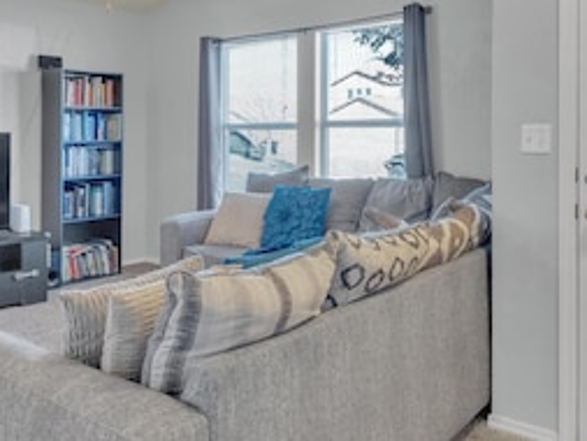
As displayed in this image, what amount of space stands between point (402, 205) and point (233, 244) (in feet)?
4.08

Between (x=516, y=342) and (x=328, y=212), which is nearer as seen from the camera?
(x=516, y=342)

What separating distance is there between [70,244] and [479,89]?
11.7 feet

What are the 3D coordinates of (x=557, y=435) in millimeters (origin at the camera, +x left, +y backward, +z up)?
(-1021, -2624, -809)

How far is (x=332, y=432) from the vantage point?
6.00 ft

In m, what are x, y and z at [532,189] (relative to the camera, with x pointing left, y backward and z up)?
(-0.96, -2.59, 0.14)

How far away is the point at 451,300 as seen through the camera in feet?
8.08

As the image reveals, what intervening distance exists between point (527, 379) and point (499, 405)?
17 centimetres

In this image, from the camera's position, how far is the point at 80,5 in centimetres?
533

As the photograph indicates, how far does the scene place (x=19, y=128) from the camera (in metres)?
5.08

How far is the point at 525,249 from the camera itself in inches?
104

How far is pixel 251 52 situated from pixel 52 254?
238 cm

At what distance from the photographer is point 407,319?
7.13 feet

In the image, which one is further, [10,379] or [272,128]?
[272,128]

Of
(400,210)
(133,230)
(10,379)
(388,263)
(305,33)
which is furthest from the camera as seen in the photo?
(133,230)

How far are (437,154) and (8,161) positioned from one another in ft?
10.3

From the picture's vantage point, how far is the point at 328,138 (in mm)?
5024

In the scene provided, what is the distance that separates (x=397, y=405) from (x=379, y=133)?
2936 millimetres

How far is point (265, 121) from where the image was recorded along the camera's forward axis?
541 centimetres

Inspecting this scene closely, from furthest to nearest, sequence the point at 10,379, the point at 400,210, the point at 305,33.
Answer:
the point at 305,33 > the point at 400,210 > the point at 10,379

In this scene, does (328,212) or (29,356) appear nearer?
(29,356)

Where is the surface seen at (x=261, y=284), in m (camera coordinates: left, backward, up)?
(0.08, -1.63, -0.15)

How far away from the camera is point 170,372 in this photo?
150 centimetres
